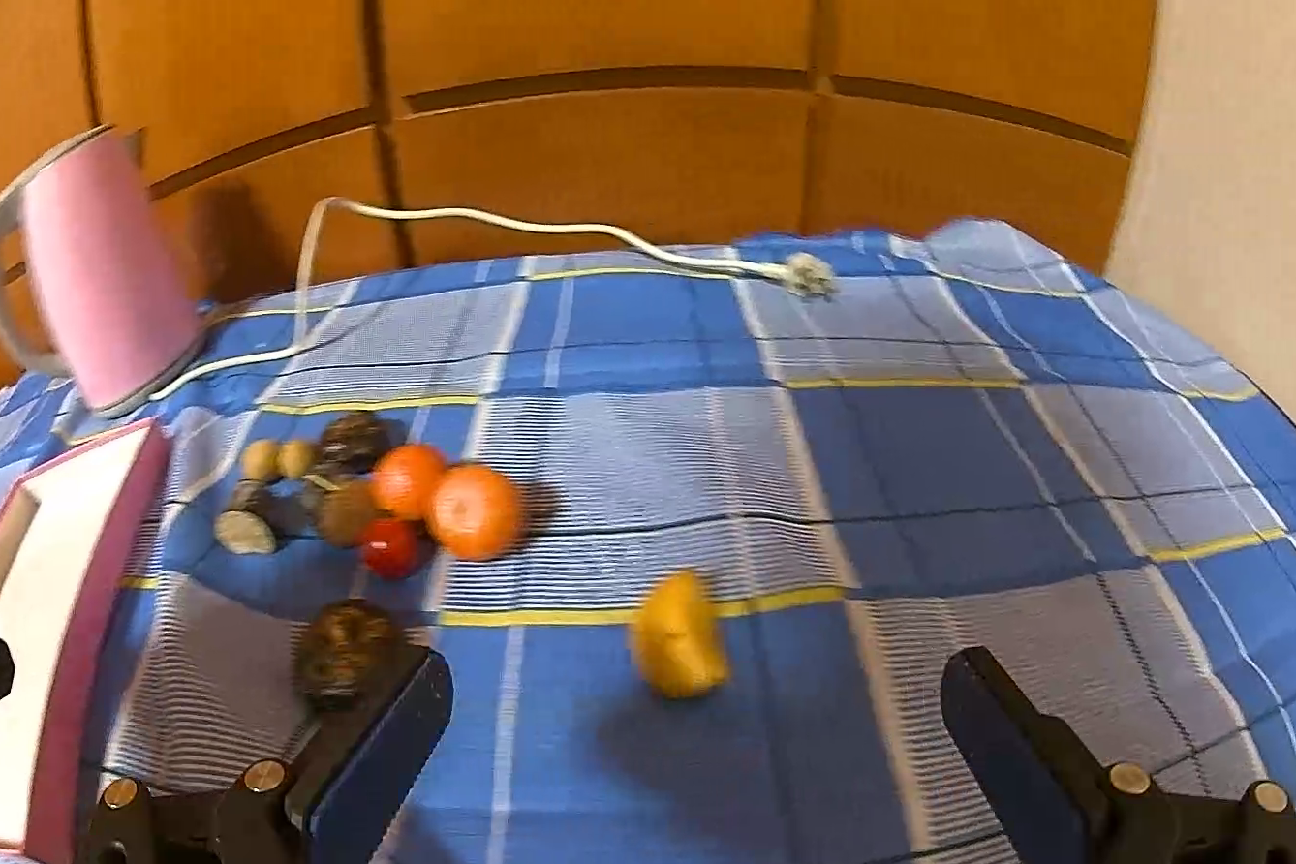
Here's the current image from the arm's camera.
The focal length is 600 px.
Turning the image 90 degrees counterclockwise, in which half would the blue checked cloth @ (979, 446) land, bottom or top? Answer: top
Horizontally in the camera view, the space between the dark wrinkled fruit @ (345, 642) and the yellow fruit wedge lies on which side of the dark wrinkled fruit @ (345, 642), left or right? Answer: right
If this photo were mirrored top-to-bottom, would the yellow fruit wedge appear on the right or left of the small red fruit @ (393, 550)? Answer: right
